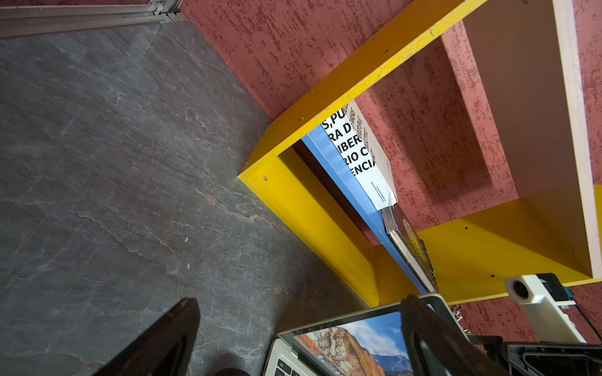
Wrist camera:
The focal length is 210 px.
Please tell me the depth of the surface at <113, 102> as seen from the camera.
0.250 m

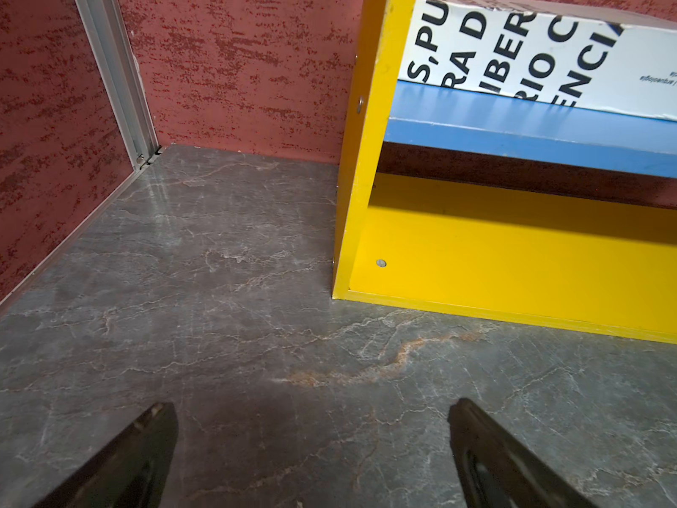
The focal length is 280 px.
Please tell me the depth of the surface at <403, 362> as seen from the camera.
0.220 m

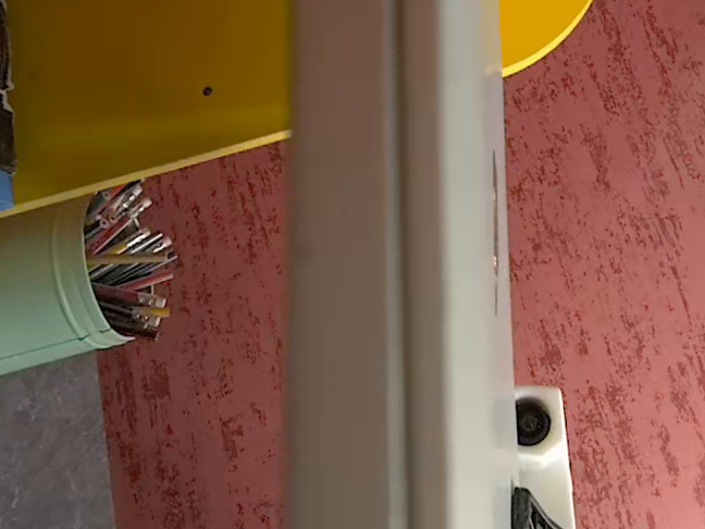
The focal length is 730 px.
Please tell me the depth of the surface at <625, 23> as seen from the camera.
0.831 m

